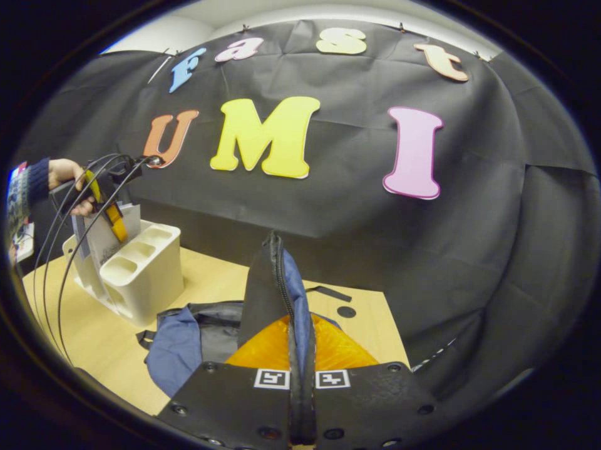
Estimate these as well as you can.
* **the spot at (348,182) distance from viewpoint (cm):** 54.0
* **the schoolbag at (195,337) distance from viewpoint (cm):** 30.7
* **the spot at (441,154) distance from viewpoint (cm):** 43.0
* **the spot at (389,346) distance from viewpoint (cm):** 37.8
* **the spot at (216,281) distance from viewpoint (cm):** 58.5
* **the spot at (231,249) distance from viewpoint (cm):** 69.5
